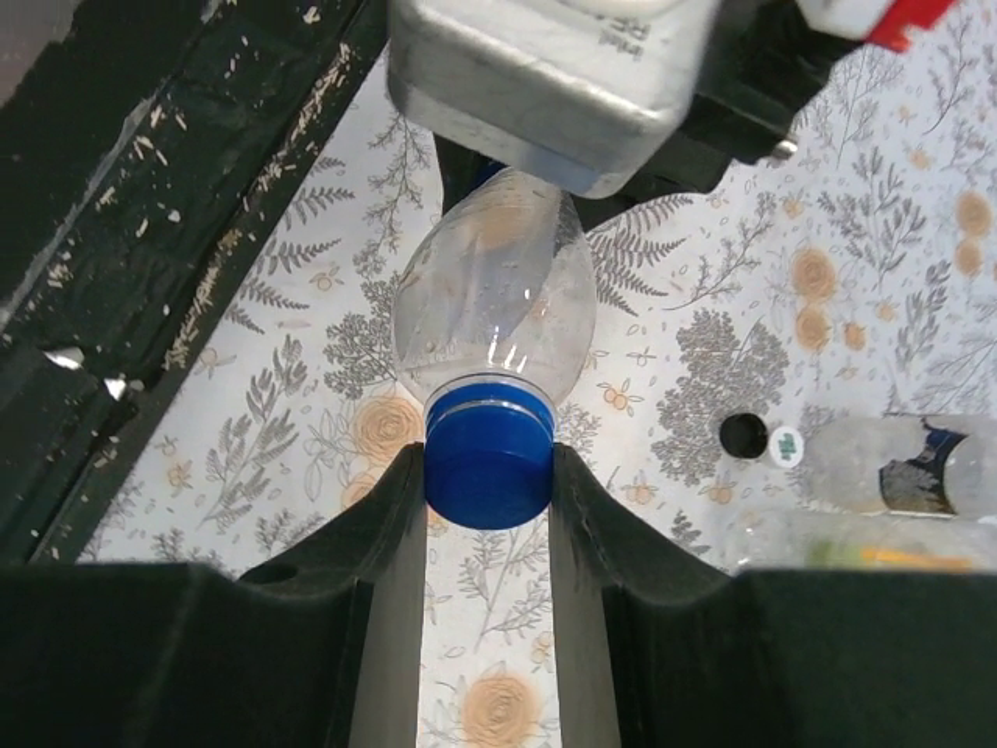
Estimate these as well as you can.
Which way — right or left — should the gripper move to back off from the blue Pepsi label?
1) left 2) right
1) left
Which way across the photo must the blue cap seen at (489, 429) be dragged so that it reaches the blue Pepsi label? Pick right or left.
1) right 2) left
1) right
If the robot picked up the blue cap seen at (489, 429) and carried it to the blue Pepsi label, would that object end up farther from the camera or closer to it than where it started?
1) farther 2) closer
1) farther
